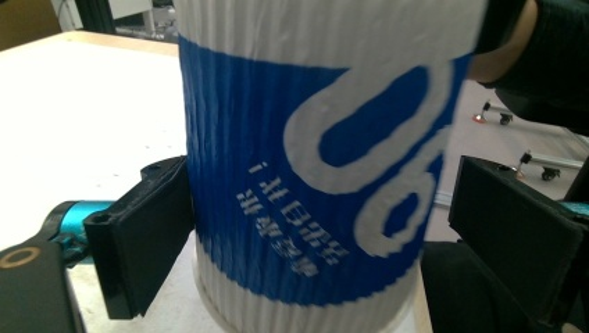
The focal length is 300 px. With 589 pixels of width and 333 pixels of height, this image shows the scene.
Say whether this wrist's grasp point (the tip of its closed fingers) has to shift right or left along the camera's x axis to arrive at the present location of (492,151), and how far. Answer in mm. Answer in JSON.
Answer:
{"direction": "right", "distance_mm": 1146}

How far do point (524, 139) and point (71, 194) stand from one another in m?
2.361

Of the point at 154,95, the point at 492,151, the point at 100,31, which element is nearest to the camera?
the point at 154,95

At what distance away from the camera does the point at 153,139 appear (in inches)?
11.12

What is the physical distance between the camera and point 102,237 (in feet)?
0.183

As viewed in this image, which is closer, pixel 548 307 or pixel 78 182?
pixel 548 307

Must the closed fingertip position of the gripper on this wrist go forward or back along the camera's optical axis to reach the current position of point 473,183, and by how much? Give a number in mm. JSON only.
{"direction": "back", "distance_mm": 22}

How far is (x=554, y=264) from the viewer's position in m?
0.061

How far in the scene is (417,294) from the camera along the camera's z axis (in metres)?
0.182

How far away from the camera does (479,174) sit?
0.088m

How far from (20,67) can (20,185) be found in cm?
26.2

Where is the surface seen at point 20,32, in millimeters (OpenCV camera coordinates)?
(-1698, -828, 1855)

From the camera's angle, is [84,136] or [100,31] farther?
[100,31]

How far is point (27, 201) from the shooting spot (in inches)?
8.28

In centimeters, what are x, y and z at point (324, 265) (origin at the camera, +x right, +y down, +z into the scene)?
(0.7, 2.5, 7.6)

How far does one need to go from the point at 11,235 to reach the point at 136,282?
0.193 meters

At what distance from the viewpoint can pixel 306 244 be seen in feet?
0.243

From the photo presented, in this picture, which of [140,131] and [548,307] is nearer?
[548,307]

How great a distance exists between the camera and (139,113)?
0.318m

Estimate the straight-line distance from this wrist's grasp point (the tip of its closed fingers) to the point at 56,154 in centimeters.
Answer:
25.4

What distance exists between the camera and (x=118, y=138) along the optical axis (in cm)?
28.0

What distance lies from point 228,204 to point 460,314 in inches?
11.77

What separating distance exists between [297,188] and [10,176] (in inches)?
10.58

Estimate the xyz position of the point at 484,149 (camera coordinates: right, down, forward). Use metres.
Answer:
(1.119, -0.102, 1.771)

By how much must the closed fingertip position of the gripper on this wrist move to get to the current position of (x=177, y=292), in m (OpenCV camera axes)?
(-0.076, 0.063, 0.055)

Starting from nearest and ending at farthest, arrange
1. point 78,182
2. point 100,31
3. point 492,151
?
point 78,182
point 100,31
point 492,151
